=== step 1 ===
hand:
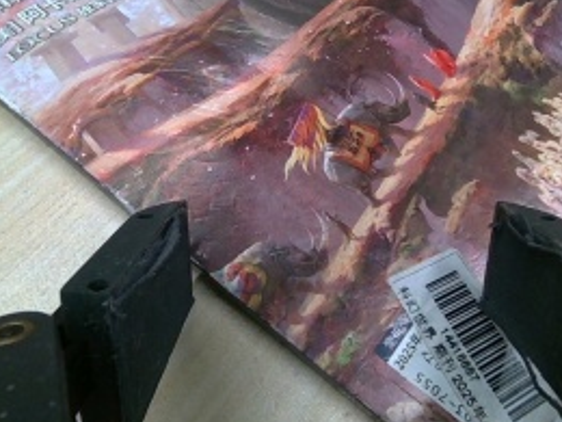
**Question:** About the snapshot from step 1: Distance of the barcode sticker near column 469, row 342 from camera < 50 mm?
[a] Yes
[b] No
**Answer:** b

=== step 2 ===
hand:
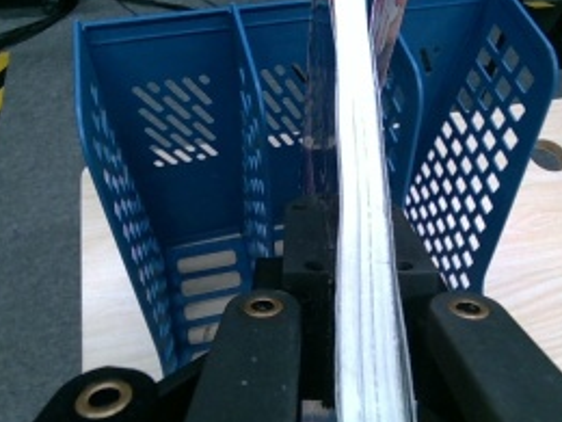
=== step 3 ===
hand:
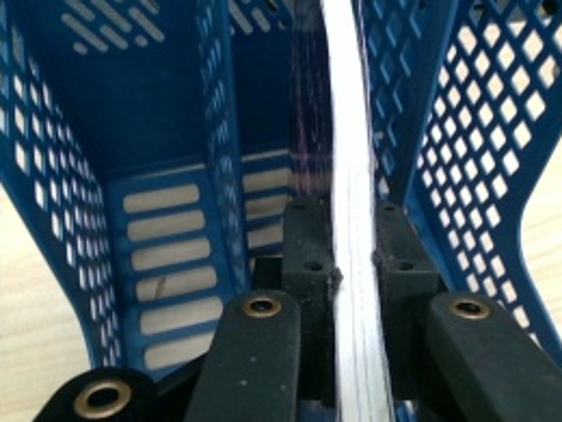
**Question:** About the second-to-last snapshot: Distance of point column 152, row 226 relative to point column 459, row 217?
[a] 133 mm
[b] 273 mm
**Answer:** b

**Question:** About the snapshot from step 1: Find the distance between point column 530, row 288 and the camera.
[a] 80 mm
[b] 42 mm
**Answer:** a

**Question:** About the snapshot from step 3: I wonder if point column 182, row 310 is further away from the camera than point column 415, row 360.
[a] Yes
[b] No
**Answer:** a

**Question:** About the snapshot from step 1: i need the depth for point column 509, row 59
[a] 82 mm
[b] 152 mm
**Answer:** b

